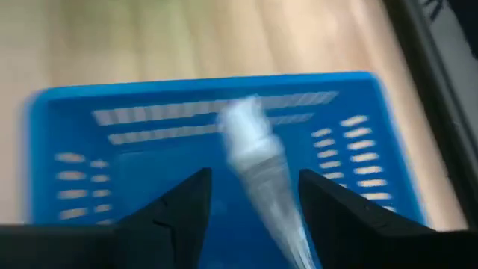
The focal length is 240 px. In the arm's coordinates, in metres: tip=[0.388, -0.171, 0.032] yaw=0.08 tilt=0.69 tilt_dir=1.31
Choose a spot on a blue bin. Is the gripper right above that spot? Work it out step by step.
Blue bin: pixel (123, 137)
Where the gripper would land: (238, 183)
Offset right in the image ≈ -0.064 m
Offset up in the image ≈ 0.021 m
Image right, in the arm's axes = (cos(yaw), sin(yaw)) = (cos(0.08), sin(0.08)) = (0.997, 0.080)
Image up, in the arm's axes = (-sin(yaw), cos(yaw)) = (-0.080, 0.997)
Move = offset right * image right + offset up * image up = -0.064 * (0.997, 0.080) + 0.021 * (-0.080, 0.997) = (-0.065, 0.016) m
Goal = tip + move = (0.388, -0.171) + (-0.065, 0.016) = (0.323, -0.155) m
Distance to move = sqrt((-0.065)^2 + 0.016^2) = 0.067 m
Lined up (within 0.02 m)? 0.067 >= 0.02, so no
